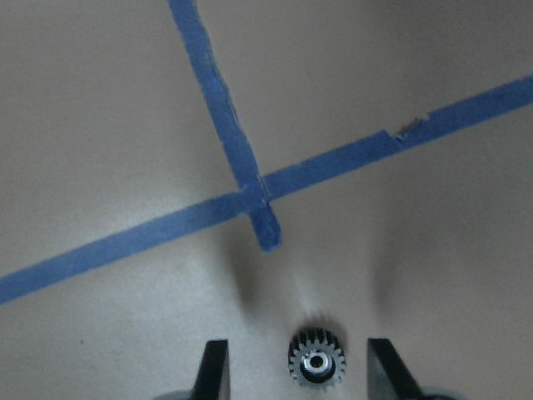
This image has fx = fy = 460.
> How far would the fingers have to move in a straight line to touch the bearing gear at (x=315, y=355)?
Close to 2.0 cm.
